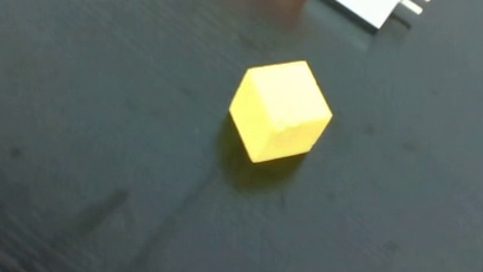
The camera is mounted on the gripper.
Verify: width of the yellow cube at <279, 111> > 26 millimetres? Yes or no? yes
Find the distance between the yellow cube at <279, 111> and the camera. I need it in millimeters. ~355 millimetres
